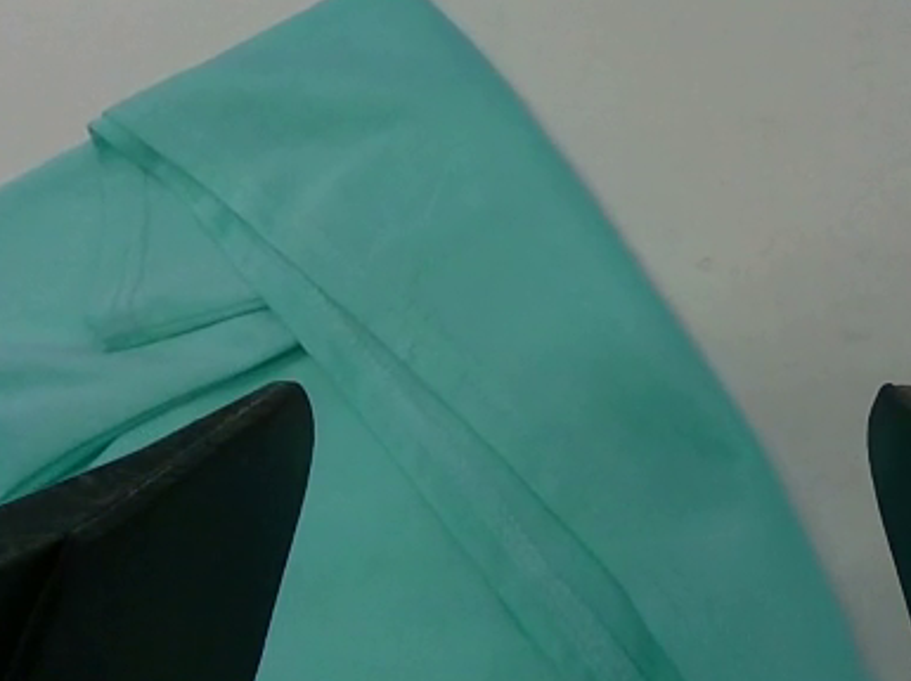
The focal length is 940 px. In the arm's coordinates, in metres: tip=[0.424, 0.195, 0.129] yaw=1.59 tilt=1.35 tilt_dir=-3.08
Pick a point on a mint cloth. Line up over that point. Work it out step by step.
Mint cloth: at (559, 630)
Spot straight below the gripper: (654, 543)
Gap right in the image ≈ -0.026 m
Gap up in the image ≈ -0.022 m
Image right, in the arm's axes = (cos(yaw), sin(yaw)) = (cos(1.59), sin(1.59)) = (-0.019, 1.000)
Image up, in the arm's axes = (-sin(yaw), cos(yaw)) = (-1.000, -0.019)
Move = gap right × image right + gap up × image up = -0.026 × (-0.019, 1.000) + (-0.022) × (-1.000, -0.019) = (0.022, -0.026) m
New position = tip + move = (0.424, 0.195) + (0.022, -0.026) = (0.446, 0.169) m
Length of the move = √(0.022² + (-0.026)²) = 0.034 m
Lined up before moving (within 0.02 m)? 0.034 ≥ 0.02, so no
